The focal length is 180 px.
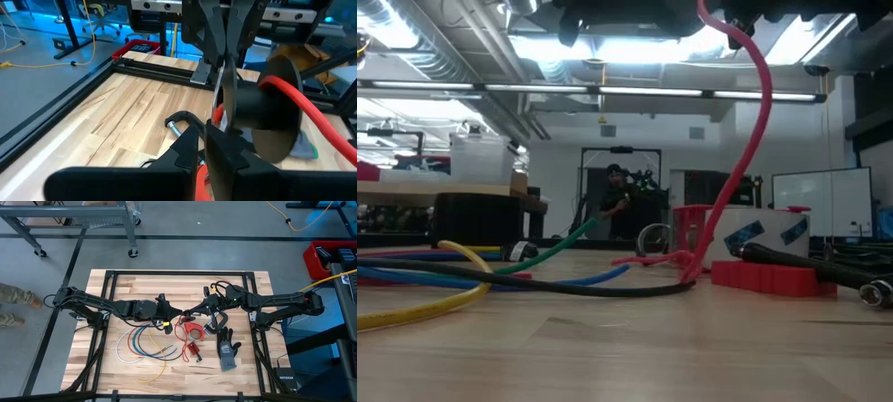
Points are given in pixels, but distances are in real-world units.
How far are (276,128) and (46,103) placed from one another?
2.137m

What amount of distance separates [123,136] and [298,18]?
39.1 cm

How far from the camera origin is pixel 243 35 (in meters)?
0.168

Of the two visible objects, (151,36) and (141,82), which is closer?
(141,82)

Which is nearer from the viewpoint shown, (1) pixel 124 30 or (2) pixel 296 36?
(2) pixel 296 36

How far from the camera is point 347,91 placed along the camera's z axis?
47.4 centimetres

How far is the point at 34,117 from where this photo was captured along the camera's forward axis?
5.231 ft

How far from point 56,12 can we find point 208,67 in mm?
4211

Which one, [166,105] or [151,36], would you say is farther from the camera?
[151,36]

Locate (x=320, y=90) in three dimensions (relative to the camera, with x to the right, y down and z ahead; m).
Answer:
(0.445, -0.039, 0.569)

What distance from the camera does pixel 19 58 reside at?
2.417 m

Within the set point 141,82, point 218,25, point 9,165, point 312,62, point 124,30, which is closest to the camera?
point 218,25

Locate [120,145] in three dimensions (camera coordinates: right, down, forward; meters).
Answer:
(-0.134, 0.098, 0.405)

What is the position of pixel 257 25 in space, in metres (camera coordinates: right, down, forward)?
(0.069, -0.069, 0.161)

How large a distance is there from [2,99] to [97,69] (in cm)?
95.5

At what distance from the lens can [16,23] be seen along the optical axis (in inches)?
136.22

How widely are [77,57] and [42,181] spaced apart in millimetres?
2598

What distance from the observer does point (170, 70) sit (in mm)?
639

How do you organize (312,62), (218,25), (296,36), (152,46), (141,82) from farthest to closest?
(152,46), (312,62), (141,82), (296,36), (218,25)

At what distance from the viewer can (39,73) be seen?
2160mm

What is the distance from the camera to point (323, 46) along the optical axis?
106.8 centimetres

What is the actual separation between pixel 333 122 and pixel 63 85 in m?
2.292

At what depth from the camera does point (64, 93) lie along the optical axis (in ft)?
6.134
